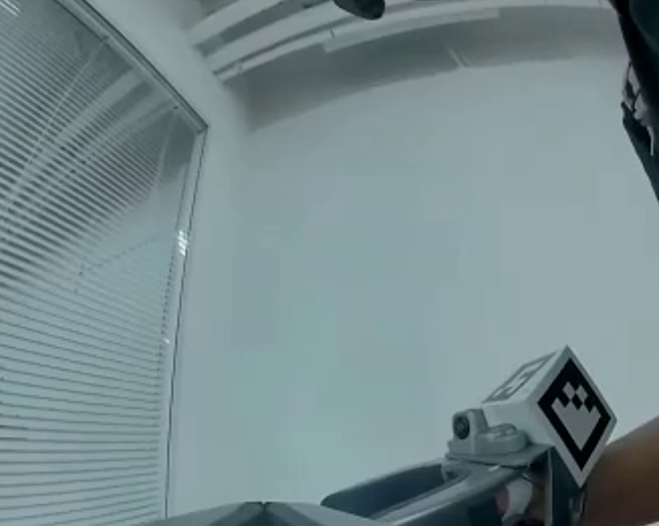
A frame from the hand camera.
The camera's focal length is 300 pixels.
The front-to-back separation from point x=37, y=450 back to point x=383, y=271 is 0.623 metres.
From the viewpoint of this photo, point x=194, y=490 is 0.726 metres away.
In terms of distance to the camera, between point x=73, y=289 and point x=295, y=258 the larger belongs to point x=295, y=258.
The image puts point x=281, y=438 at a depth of 0.809 metres.
